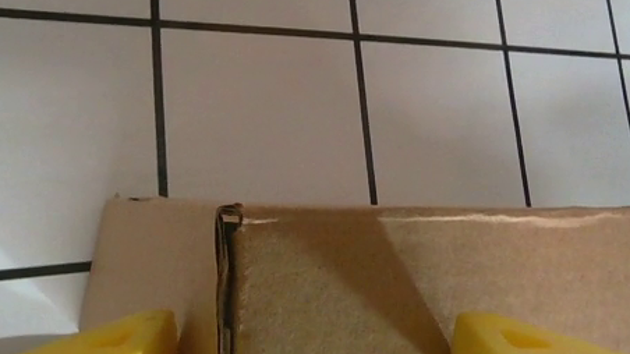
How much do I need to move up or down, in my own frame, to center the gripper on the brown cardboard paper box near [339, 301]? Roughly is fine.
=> up by 13 millimeters
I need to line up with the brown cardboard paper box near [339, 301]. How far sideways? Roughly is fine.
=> right by 4 millimeters
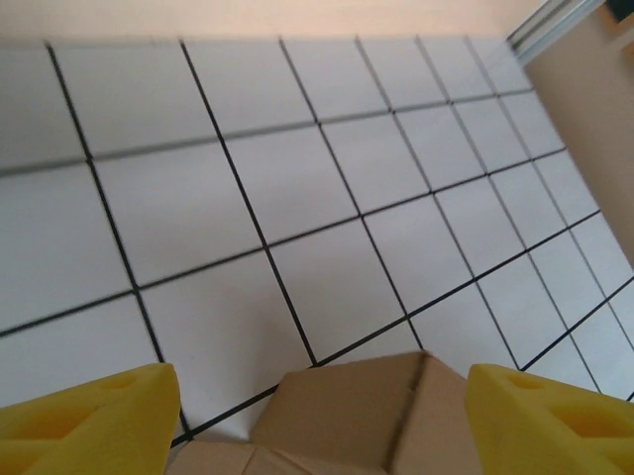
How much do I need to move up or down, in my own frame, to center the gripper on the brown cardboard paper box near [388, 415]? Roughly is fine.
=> down by 64 millimeters
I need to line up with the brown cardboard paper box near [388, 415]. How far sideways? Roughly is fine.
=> right by 29 millimeters
